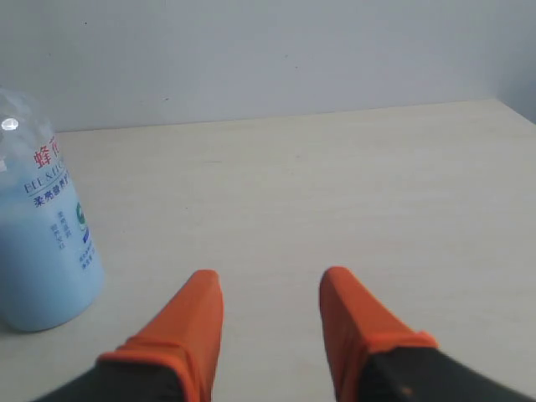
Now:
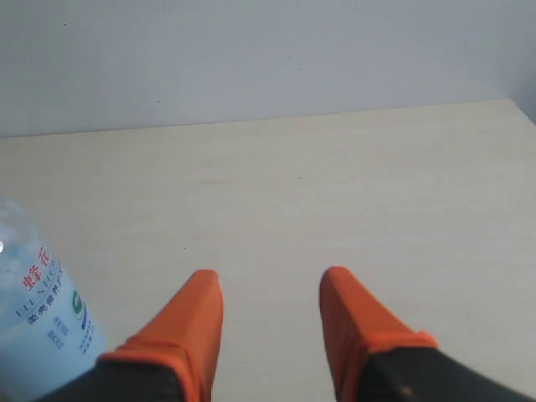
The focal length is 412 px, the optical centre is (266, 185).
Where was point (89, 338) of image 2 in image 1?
[89, 256]
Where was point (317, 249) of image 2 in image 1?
[317, 207]
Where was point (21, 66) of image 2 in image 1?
[44, 62]
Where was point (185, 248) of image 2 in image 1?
[187, 208]
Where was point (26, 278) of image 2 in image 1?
[37, 154]
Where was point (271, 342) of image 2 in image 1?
[271, 276]
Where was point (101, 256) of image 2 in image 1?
[105, 215]
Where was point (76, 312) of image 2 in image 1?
[79, 222]
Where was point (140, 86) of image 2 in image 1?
[151, 83]
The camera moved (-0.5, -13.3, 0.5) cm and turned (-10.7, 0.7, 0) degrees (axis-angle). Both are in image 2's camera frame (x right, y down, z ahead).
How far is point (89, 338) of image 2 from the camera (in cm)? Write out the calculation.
In image 1: (89, 256)
Lens distortion: small
Corrected for the turn = (89, 256) rotated by (10.7, -0.7, 0) degrees = (86, 179)
Parallax in y = 179 − 338 = -159 px
Pixels from centre = 179 − 185 = -6 px
Depth = (focal length × move down − pixels from centre × move ahead) / parallax = (412 × (-13.3) − (-6) × 0.5) / (-159) = (-5479.6 − (-3)) / (-159) = -5476.6 / (-159) = 34.4 cm
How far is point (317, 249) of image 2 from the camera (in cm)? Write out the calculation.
In image 1: (317, 207)
Lens distortion: small
Corrected for the turn = (317, 207) rotated by (10.7, -0.7, 0) degrees = (312, 130)
Parallax in y = 130 − 249 = -119 px
Pixels from centre = 130 − 185 = -55 px
Depth = (focal length × move down − pixels from centre × move ahead) / parallax = (412 × (-13.3) − (-55) × 0.5) / (-119) = (-5479.6 − (-27.5)) / (-119) = -5452.1 / (-119) = 45.8 cm
